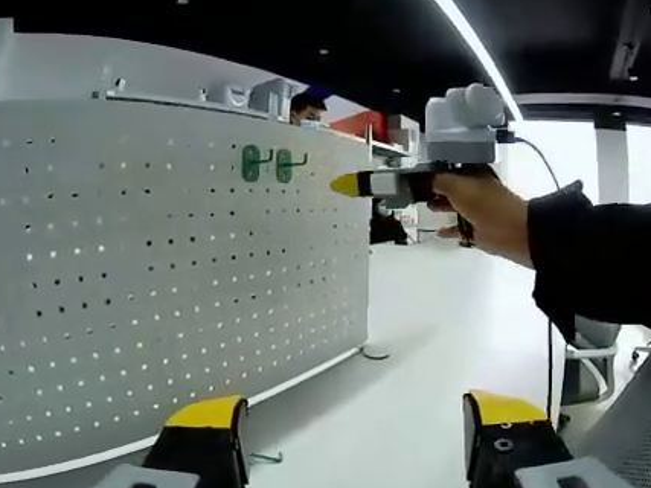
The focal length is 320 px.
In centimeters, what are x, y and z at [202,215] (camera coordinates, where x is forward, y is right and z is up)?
(33.2, -13.4, 3.0)

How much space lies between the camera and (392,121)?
4844 mm

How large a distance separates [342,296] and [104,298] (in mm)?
360

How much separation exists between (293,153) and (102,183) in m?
0.247

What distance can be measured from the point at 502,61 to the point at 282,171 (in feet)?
13.637

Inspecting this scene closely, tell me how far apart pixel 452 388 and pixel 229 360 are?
316 mm

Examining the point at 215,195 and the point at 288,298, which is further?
the point at 288,298

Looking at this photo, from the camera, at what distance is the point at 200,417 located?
0.088 metres

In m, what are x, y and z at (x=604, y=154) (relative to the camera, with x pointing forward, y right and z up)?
(3.686, 4.550, 1.509)

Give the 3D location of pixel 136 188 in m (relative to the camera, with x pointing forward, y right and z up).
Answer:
(0.274, -0.186, 0.054)

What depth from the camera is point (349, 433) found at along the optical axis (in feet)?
1.100

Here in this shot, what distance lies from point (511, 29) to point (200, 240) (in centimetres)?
370.5

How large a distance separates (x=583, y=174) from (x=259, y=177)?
5657mm

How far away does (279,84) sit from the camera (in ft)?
9.320

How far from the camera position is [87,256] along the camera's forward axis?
9.55 inches

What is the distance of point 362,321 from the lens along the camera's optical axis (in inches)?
22.44

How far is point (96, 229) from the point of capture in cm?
24.8

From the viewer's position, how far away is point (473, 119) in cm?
24.4

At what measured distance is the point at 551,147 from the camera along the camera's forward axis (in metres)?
4.265

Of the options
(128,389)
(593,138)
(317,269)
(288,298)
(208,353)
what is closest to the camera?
(128,389)

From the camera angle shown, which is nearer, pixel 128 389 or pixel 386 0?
pixel 128 389

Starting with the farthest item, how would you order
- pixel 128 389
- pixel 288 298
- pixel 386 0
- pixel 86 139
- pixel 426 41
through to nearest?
1. pixel 426 41
2. pixel 386 0
3. pixel 288 298
4. pixel 128 389
5. pixel 86 139

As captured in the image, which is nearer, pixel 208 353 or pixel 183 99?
pixel 208 353
